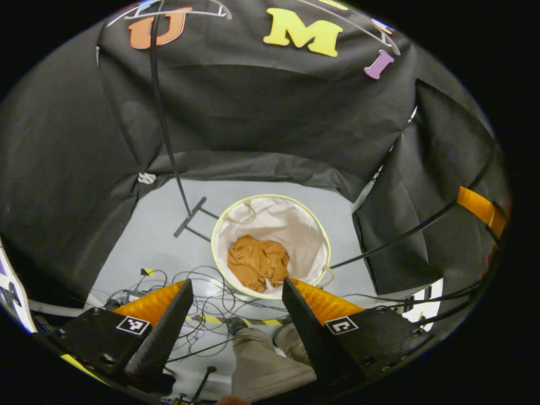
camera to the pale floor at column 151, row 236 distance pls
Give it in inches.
36.8 in

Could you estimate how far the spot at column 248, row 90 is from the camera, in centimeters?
68.3 cm

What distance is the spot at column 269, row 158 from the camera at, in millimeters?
1138 mm

